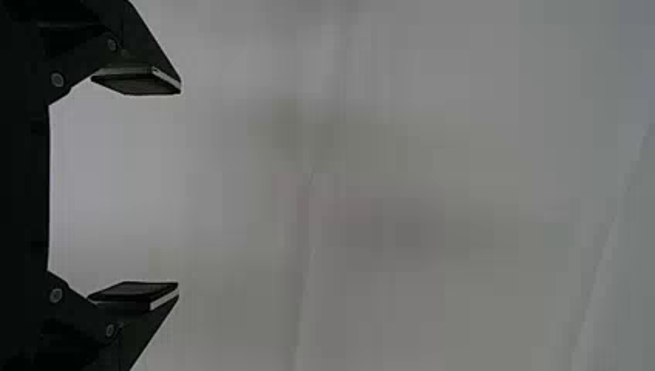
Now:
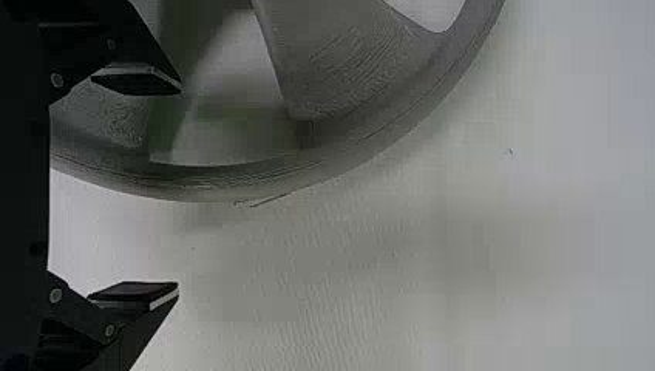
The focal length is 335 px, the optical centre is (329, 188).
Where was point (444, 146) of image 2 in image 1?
out of view
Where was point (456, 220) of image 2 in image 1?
[360, 20]
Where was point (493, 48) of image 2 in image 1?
out of view
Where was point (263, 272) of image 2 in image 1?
[201, 17]
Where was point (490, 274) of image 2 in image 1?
[375, 70]
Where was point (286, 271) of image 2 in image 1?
[219, 21]
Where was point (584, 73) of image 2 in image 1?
out of view
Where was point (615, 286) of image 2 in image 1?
[464, 108]
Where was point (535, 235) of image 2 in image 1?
[417, 51]
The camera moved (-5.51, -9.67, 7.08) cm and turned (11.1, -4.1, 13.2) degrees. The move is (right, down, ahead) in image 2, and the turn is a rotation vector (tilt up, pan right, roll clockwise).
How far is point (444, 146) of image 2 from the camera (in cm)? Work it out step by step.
Match in image 1: out of view, so can't triangulate
Depth by eye: about 19.3 cm
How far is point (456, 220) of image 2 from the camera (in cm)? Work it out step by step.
Match in image 1: (360, 20)
Lens distortion: small
Without the rotation = (360, 20) rotated by (-11.1, 4.1, -13.2) degrees = (352, 89)
Parallax in y = 89 - 220 = -131 px
Pixels from centre = 89 - 188 = -99 px
Depth = (focal length * move down - pixels from centre * move ahead) / parallax = (335 * (-9.67) - (-99) * 7.08) / (-131) = (-3239.45 - (-700.92)) / (-131) = -2538.53 / (-131) = 19.4 cm
